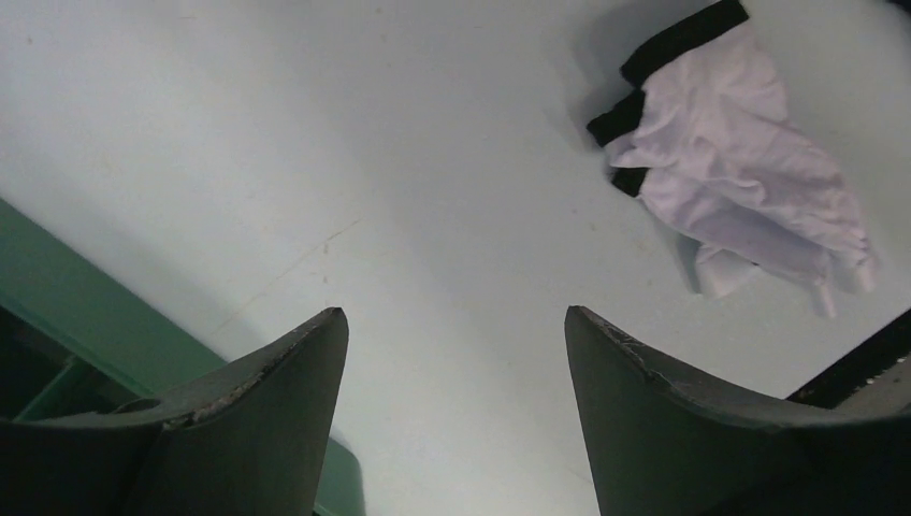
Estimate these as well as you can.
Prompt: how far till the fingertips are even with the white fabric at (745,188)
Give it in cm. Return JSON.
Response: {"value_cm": 14.5}

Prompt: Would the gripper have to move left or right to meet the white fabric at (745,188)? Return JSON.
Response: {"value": "right"}

